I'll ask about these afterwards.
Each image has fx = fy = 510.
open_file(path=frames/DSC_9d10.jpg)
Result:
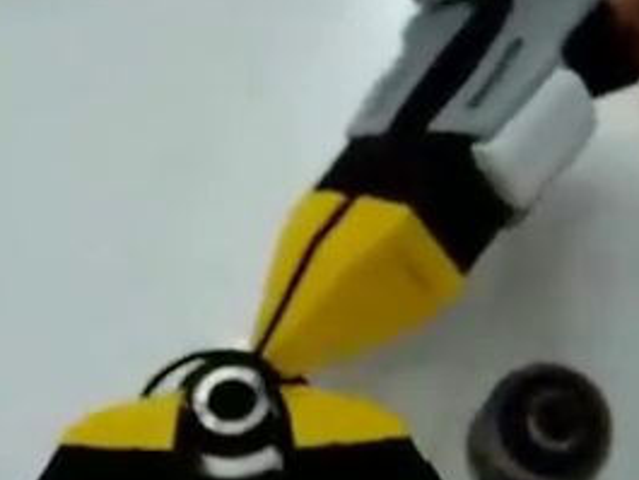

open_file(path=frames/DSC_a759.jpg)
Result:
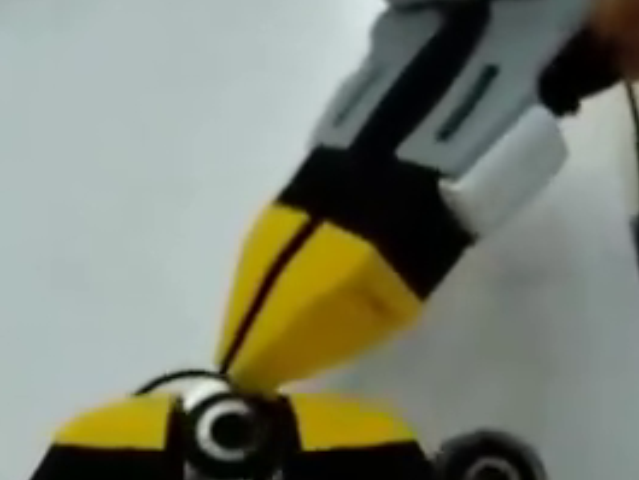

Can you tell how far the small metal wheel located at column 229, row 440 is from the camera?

I'd estimate 14.2 centimeters.

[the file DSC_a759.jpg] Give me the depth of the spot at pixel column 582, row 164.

Around 27.4 centimeters.

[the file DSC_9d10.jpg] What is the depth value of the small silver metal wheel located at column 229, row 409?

Close to 12.8 centimeters.

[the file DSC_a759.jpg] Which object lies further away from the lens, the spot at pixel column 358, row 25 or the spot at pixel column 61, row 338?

I think the spot at pixel column 358, row 25.

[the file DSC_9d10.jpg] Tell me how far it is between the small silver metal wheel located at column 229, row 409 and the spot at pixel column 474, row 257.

roughly 7.1 centimeters

